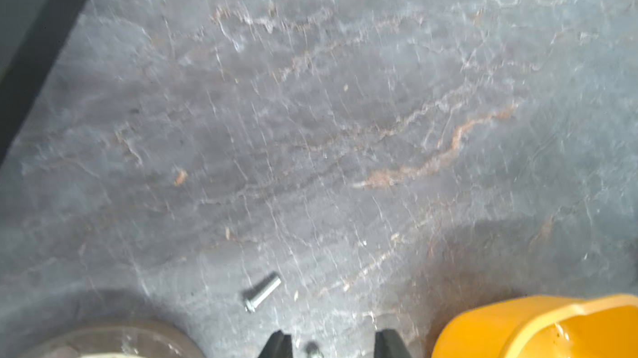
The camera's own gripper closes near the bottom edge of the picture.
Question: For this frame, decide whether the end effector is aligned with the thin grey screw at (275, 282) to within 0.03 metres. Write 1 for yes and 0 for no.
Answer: 0

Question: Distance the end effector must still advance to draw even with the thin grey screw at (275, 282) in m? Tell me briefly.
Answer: Close to 0.071 metres.

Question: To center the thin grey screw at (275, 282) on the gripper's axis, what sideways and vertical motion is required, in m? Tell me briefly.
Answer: You'd move 0.030 metres left and 0.042 metres down.

